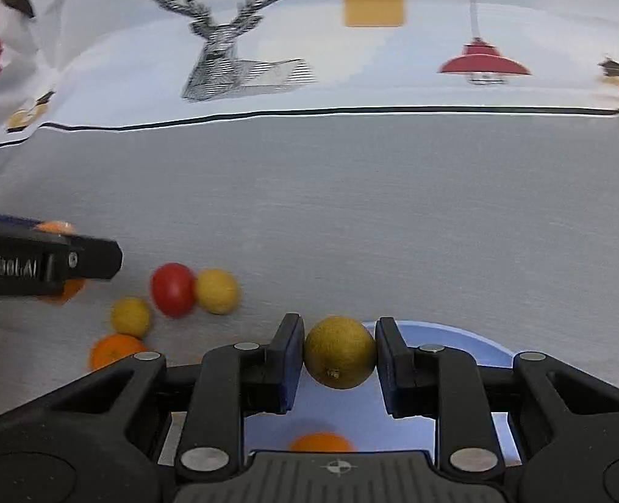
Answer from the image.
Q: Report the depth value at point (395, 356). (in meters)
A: 0.105 meters
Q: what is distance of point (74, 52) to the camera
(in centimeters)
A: 46.0 centimeters
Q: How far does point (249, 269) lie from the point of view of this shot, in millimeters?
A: 288 millimeters
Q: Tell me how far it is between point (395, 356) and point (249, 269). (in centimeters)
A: 19.2 centimeters
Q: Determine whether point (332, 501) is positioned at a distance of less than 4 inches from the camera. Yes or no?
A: Yes
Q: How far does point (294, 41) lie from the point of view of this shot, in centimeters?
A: 40.4 centimeters
